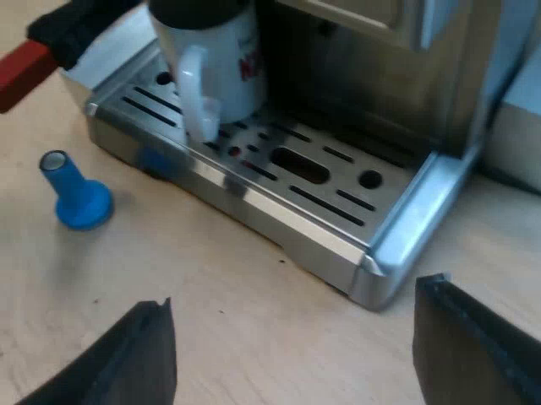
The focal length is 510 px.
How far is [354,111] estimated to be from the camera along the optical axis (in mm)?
439

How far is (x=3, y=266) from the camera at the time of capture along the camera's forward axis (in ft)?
1.476

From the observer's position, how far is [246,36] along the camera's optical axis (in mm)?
394

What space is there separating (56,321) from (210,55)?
243mm

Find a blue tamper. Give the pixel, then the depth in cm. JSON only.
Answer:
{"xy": [76, 194], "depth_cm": 44.2}

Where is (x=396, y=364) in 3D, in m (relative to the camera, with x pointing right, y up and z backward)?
(0.086, -0.110, -0.375)

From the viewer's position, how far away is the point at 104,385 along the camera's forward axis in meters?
0.080

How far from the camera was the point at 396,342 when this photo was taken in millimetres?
384

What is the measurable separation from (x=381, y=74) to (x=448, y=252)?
15.3 centimetres

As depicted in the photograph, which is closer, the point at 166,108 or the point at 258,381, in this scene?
the point at 258,381

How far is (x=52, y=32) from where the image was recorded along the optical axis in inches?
12.07

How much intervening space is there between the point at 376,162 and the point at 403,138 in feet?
0.109

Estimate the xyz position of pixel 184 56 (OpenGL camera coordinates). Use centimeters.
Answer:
(-6.8, 11.2, -37.6)

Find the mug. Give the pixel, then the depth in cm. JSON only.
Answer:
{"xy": [215, 63], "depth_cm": 39.2}

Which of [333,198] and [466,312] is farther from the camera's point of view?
[333,198]

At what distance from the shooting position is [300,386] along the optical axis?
1.219 ft

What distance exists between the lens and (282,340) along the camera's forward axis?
391 millimetres

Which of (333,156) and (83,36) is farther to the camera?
(333,156)

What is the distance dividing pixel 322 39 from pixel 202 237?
0.192 metres
